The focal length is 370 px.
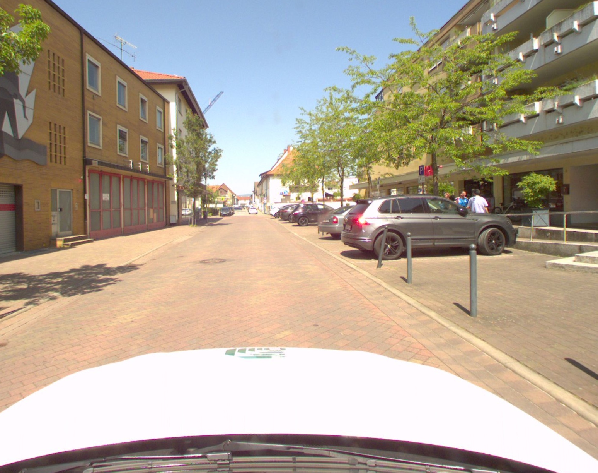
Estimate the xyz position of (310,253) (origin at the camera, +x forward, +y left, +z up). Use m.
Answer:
(12.17, -0.26, -0.51)

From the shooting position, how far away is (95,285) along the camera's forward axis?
25.7ft

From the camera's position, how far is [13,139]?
11.9 metres

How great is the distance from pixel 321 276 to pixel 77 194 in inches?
532

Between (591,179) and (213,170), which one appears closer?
(591,179)

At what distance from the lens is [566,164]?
17.0 meters

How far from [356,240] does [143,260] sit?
664 centimetres

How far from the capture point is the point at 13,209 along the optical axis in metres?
12.4

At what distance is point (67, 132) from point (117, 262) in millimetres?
8166

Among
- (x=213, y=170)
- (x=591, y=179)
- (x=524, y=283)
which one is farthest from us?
(x=213, y=170)

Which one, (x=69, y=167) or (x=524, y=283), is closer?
(x=524, y=283)

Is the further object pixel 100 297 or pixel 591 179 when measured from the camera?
pixel 591 179

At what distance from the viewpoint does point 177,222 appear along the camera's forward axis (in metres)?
29.8

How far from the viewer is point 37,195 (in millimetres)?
13255

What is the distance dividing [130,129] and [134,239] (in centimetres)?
793

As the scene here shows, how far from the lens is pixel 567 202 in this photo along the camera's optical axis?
17089 millimetres

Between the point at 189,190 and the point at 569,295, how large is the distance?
85.4 ft

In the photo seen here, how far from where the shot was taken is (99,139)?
17933 millimetres

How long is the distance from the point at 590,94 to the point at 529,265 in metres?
9.64

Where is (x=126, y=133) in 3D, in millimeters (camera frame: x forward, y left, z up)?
(20944, 10477, 6083)

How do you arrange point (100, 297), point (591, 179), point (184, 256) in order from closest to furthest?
point (100, 297), point (184, 256), point (591, 179)

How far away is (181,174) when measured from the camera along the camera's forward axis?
32.5 metres

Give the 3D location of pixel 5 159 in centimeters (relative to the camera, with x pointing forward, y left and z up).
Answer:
(1151, 1016, 258)
